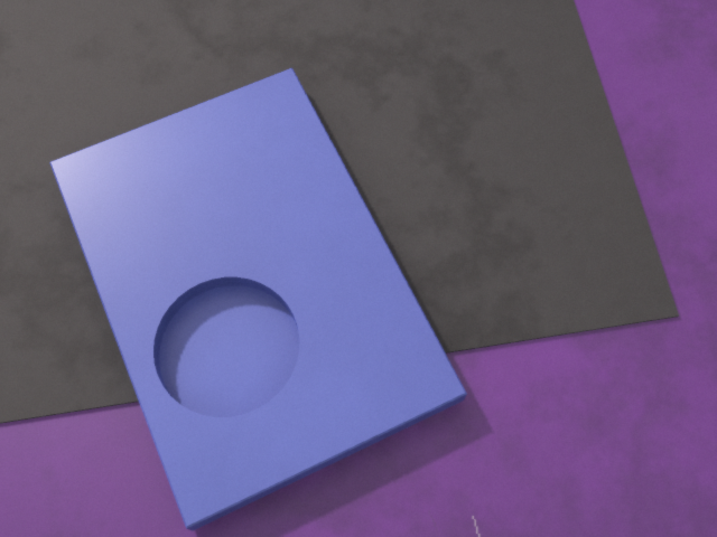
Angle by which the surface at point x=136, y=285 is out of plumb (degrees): 90
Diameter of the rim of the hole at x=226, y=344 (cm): 4.4
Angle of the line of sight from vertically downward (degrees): 22
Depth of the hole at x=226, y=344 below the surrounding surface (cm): 0.8
